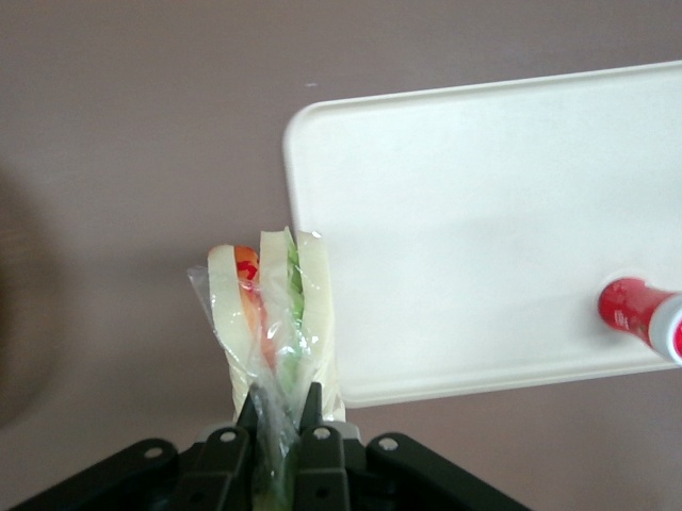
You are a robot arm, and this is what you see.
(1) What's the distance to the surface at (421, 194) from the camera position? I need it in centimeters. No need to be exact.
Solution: Roughly 36 cm.
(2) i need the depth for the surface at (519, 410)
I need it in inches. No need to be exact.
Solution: Roughly 16 in.
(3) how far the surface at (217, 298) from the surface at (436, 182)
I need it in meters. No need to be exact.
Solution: Roughly 0.24 m.
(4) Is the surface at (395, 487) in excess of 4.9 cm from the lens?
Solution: Yep.
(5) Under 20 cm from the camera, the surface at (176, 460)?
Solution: Yep.
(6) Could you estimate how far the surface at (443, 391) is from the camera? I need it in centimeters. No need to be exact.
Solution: Roughly 39 cm.
